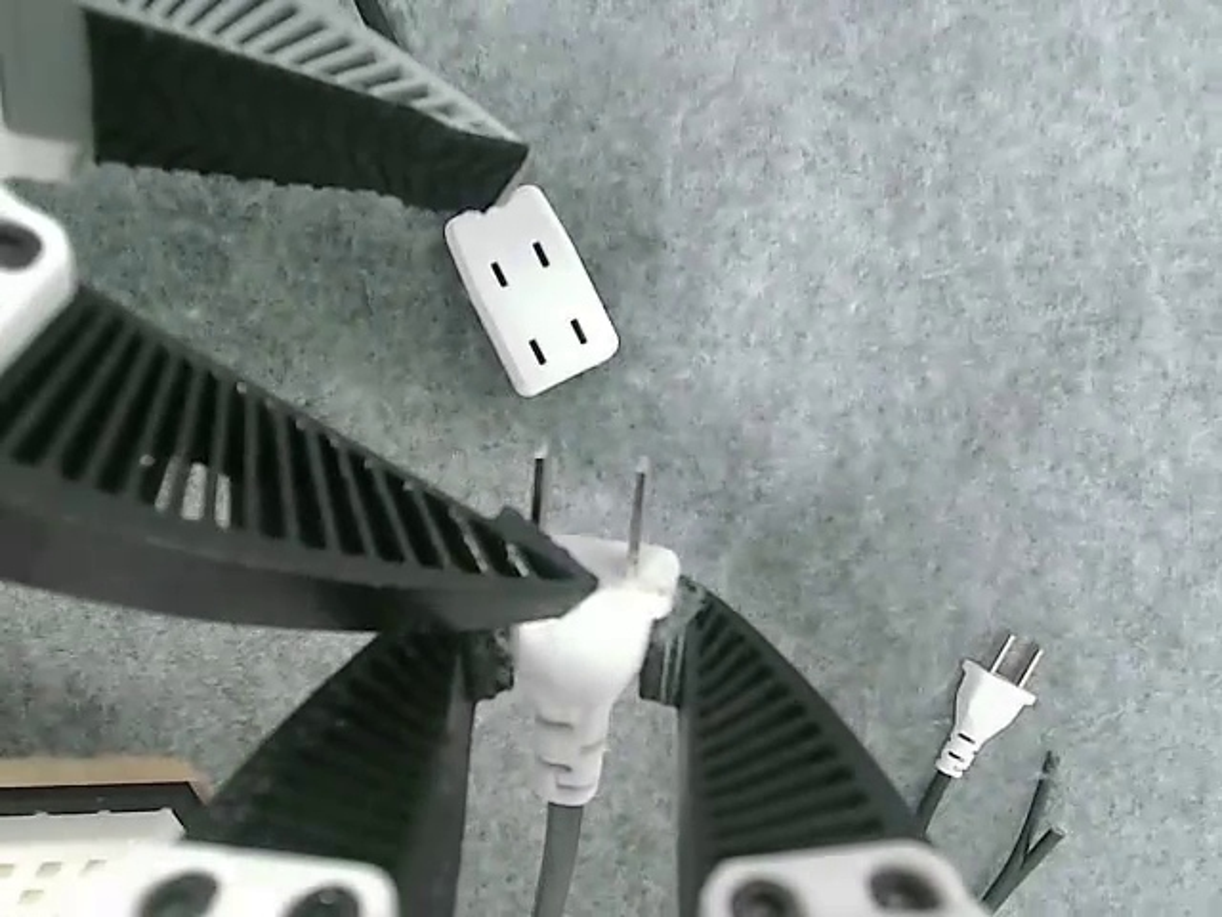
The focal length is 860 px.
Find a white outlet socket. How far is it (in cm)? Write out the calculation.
Location: (531, 287)
Endpoints: (478, 314), (581, 263)
Size in pixels = √((581 - 478)² + (314 - 263)²) = 115 px
Physical size ≈ 3.1 cm
Distance from the camera = focal length × physical size / size in pixels = 860 × 3.1 / 115 = 23.2 cm
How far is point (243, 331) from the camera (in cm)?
23.7
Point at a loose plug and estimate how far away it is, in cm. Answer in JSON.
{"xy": [993, 705], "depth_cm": 29.9}
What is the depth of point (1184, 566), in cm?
32.0
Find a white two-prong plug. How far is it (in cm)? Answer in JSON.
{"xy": [575, 669], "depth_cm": 12.2}
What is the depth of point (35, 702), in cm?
24.0
